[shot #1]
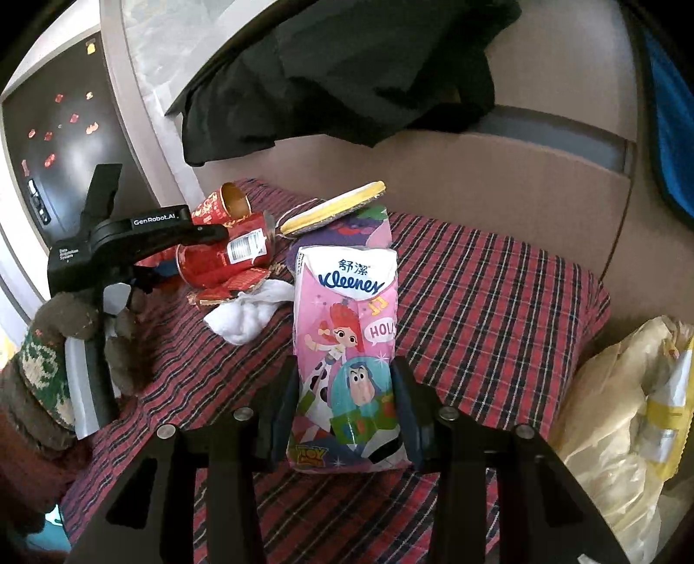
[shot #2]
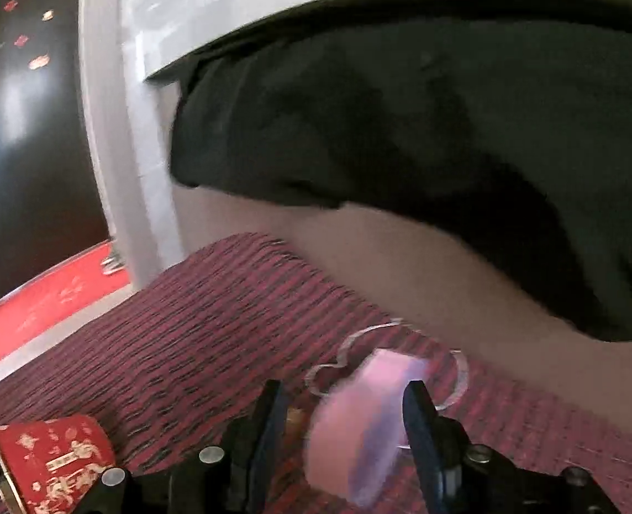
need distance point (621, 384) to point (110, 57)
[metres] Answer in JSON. {"value_m": 0.864}
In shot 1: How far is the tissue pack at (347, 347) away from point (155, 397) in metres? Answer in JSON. {"value_m": 0.176}
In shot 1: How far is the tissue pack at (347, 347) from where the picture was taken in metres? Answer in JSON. {"value_m": 0.110}
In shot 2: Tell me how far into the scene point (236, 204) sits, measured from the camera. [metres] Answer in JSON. {"value_m": 0.473}
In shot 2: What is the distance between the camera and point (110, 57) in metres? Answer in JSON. {"value_m": 0.495}
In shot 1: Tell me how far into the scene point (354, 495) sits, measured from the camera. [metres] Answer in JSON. {"value_m": 0.103}
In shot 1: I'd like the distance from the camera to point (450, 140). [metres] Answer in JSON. {"value_m": 0.188}
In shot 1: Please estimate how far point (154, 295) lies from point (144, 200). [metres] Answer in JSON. {"value_m": 1.995}
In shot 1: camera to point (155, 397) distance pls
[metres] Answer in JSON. {"value_m": 0.165}
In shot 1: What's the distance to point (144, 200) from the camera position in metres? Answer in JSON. {"value_m": 1.568}
